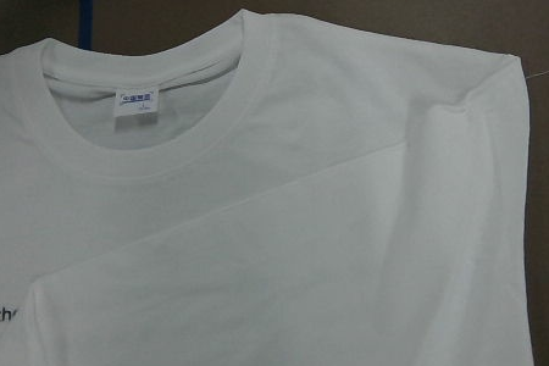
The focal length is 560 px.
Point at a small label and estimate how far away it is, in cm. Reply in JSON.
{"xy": [133, 101], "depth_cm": 40.9}
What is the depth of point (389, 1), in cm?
42.9
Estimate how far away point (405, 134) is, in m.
0.394
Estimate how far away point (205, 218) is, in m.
0.381
